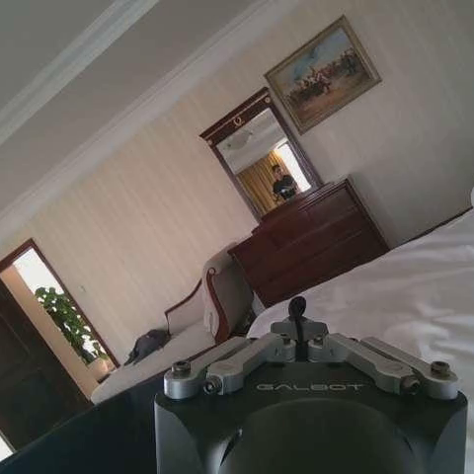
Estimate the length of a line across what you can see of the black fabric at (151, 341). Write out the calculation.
Real size ~ 43.1 cm
Endpoints: (129, 355), (167, 332)
Size in the image = sqrt((167 - 129)**2 + (355 - 332)**2) = 44 px
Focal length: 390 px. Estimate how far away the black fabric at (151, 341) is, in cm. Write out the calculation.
Depth = focal length * real size / size in the image = 390 * 43.1 / 44 = 382.0 cm
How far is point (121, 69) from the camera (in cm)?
291.9
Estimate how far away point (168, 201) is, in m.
3.821
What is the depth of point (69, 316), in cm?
458.9
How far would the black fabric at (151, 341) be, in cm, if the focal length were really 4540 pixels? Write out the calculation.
Depth = focal length * real size / size in the image = 4540 * 43.1 / 44 = 4447.1 cm
